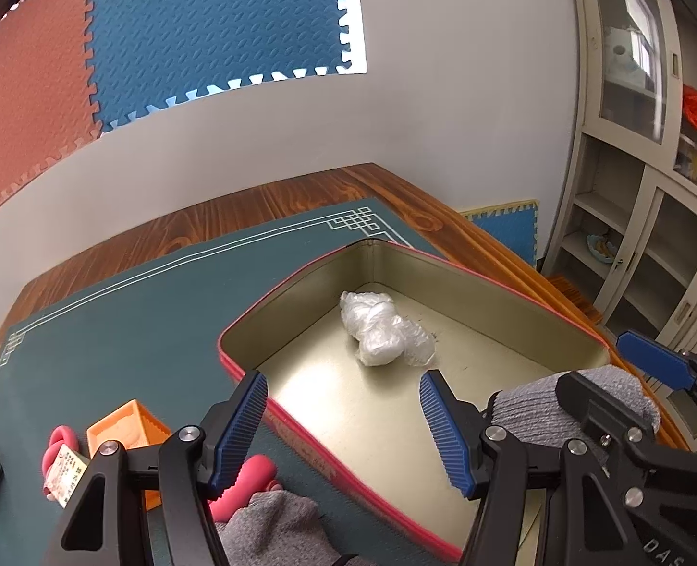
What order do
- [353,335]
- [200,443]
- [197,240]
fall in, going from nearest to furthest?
1. [200,443]
2. [353,335]
3. [197,240]

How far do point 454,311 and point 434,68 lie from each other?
64.2 centimetres

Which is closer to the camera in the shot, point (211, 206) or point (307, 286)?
point (307, 286)

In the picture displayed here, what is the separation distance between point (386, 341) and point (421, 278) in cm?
8.1

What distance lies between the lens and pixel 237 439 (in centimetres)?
7.6

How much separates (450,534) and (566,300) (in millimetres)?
279

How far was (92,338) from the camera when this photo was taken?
0.265 metres

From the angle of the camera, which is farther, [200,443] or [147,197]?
[147,197]

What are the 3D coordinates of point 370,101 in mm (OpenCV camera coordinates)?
(51, -408, 573)

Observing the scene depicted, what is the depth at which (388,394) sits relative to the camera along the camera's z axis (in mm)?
209

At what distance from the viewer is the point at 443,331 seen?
25.1cm

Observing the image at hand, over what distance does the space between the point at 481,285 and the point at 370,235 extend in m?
0.193

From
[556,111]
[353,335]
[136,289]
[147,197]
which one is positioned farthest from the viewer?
[556,111]

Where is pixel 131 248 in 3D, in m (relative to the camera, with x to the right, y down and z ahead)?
(-0.399, -0.070, 0.438)

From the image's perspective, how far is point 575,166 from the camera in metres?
0.896

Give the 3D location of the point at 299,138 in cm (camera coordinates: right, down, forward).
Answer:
(-10.3, -30.9, 57.3)

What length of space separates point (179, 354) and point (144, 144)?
0.472 meters

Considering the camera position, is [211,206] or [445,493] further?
[211,206]

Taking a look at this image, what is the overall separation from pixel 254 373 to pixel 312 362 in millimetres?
134

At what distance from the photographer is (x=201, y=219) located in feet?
1.600

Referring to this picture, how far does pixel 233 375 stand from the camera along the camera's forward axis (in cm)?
17.2

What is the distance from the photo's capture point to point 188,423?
0.193 meters

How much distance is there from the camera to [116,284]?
0.351m
